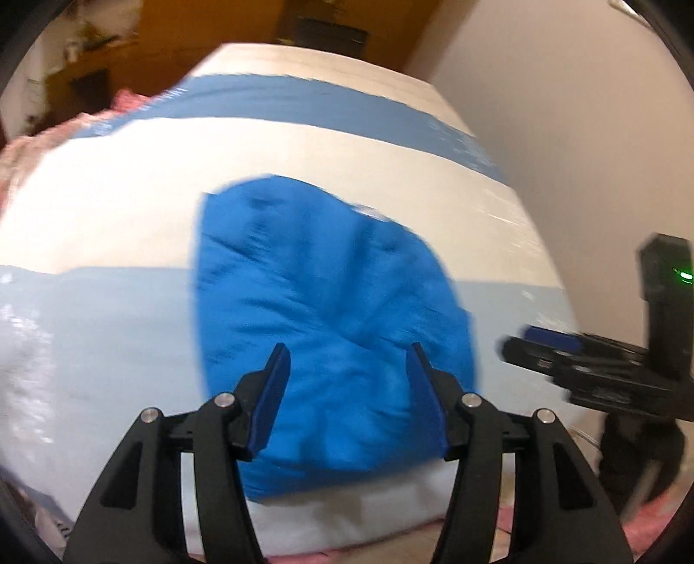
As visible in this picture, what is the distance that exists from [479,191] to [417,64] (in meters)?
2.421

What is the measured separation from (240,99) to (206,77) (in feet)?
0.697

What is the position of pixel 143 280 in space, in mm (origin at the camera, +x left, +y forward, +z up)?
(243, 252, 7)

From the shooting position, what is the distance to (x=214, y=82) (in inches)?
18.96

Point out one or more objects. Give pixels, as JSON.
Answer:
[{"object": "bed", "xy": [108, 226]}, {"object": "blue puffer jacket", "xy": [329, 329]}]

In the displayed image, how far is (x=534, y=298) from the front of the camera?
46.1cm

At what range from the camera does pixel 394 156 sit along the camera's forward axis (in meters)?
0.510

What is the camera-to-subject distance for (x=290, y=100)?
51.1 cm

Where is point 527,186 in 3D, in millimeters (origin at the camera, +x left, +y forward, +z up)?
(-944, 1071, 517)

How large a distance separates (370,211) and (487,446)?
387mm

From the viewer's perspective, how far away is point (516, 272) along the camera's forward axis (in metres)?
0.471

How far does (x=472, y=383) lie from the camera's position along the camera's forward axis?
0.806ft

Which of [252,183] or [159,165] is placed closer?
[252,183]

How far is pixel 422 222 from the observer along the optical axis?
434 millimetres

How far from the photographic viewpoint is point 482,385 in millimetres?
324

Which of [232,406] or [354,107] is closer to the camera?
[232,406]

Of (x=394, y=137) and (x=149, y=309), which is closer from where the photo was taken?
(x=149, y=309)
